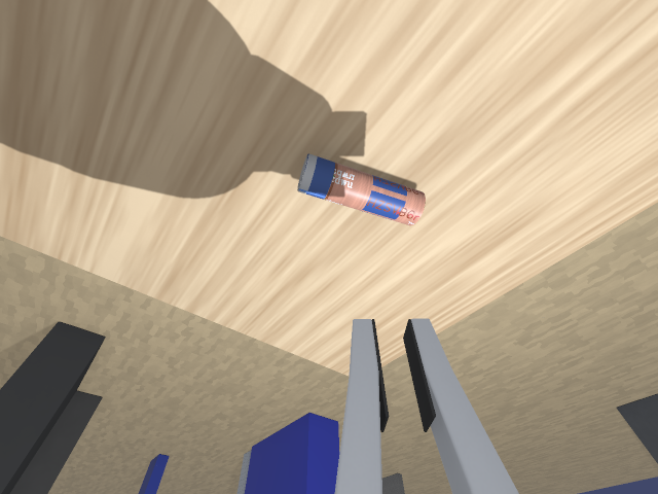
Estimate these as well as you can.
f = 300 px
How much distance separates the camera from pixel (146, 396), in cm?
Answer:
164.3 cm
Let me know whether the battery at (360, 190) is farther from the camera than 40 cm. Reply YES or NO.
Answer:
NO
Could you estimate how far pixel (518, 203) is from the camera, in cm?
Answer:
18.6 cm
